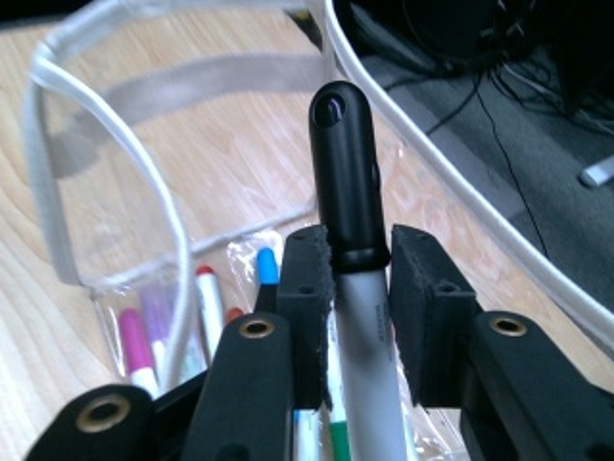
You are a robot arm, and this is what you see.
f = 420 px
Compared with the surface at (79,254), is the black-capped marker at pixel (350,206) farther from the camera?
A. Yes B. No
B
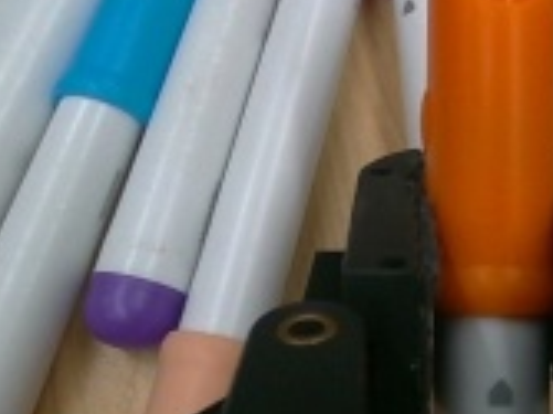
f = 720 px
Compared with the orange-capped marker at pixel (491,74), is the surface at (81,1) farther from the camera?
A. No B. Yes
B
